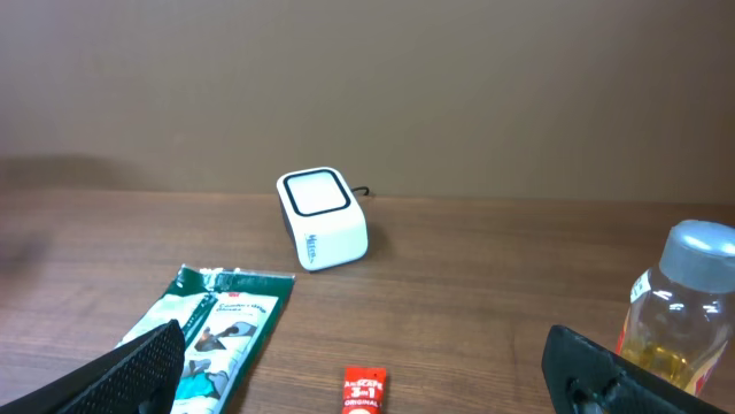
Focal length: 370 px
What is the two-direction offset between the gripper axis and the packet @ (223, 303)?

It's 14.7cm to the left and 17.9cm down.

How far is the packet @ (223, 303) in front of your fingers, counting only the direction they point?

Roughly 23.5cm.

